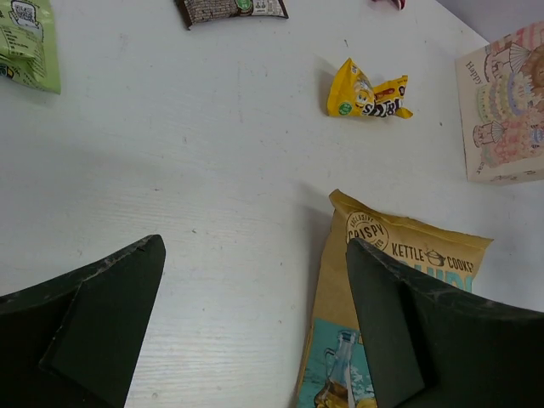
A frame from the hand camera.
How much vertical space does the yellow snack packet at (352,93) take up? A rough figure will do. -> About 3 cm.
